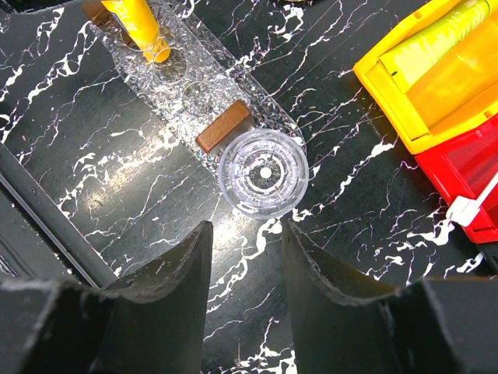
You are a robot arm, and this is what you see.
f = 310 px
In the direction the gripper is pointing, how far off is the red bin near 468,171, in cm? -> About 16.4 cm.
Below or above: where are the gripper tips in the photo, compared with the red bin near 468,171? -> The gripper tips appear below the red bin near 468,171 in the photo.
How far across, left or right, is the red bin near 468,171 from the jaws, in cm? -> Roughly 25.7 cm right for the red bin near 468,171.
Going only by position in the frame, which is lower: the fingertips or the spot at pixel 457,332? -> The spot at pixel 457,332 is lower in the frame.
